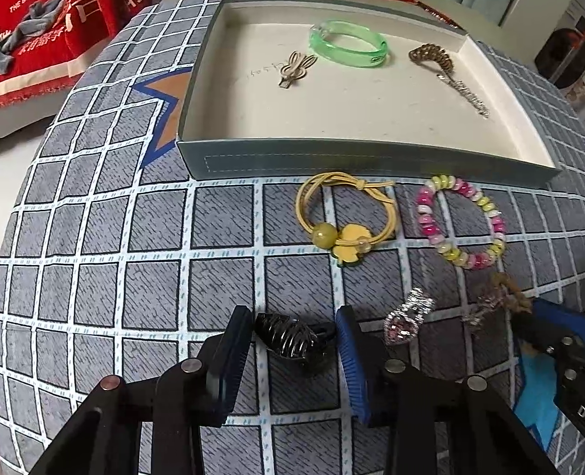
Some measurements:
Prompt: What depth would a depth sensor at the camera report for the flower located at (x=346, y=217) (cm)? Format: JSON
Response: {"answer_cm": 15.2}

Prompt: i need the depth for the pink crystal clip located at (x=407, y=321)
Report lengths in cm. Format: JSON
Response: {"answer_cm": 12.7}

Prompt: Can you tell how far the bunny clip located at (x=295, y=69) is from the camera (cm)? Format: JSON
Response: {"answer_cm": 19.2}

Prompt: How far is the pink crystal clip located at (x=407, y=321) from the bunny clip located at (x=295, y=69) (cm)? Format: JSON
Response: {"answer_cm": 19.5}

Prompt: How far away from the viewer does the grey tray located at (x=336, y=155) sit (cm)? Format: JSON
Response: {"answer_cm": 14.1}

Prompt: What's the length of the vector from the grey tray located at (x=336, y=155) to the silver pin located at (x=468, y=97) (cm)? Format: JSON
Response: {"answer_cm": 18.6}

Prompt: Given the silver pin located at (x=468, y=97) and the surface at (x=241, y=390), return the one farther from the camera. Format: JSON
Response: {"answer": "silver pin located at (x=468, y=97)"}

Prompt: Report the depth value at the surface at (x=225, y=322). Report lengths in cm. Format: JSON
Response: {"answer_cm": 12.8}

